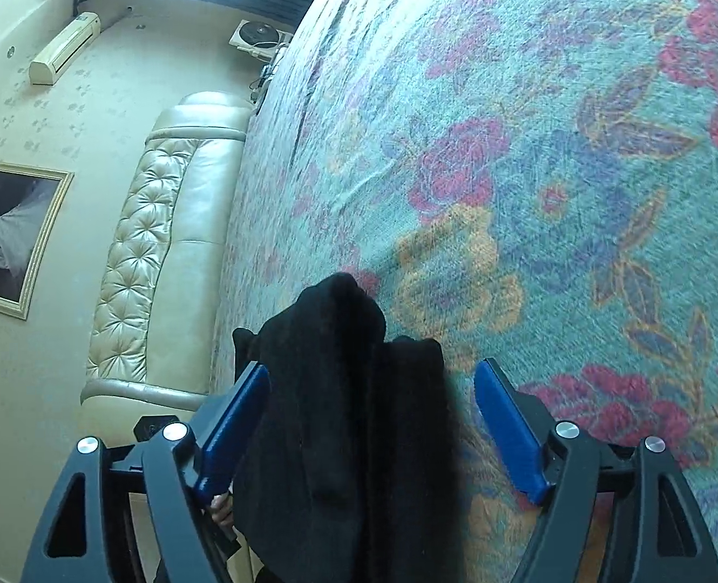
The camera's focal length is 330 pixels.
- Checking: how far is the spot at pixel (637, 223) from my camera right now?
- Around 7.4 centimeters.
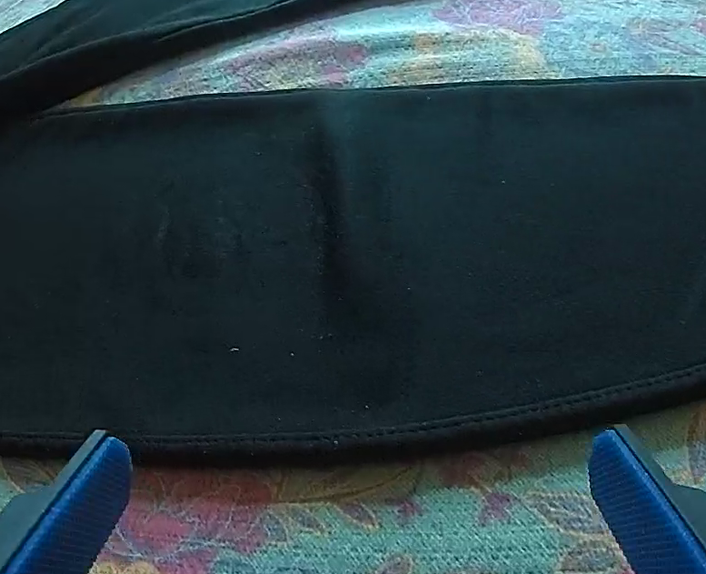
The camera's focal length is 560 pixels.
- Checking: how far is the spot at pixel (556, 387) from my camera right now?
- Around 15.7 centimeters.
